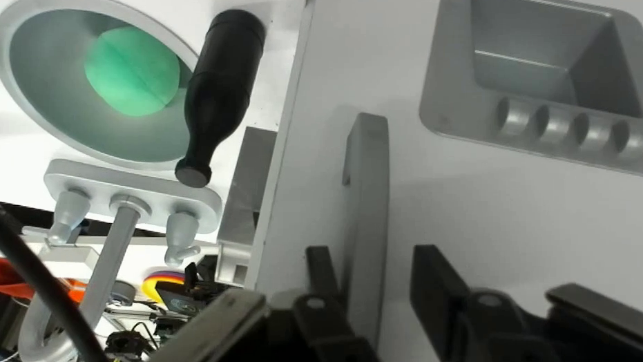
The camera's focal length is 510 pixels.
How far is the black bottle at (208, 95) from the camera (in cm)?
26.3
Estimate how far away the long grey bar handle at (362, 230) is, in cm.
17.9
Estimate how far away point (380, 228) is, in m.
0.175
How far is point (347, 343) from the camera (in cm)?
10.3
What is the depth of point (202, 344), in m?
0.109
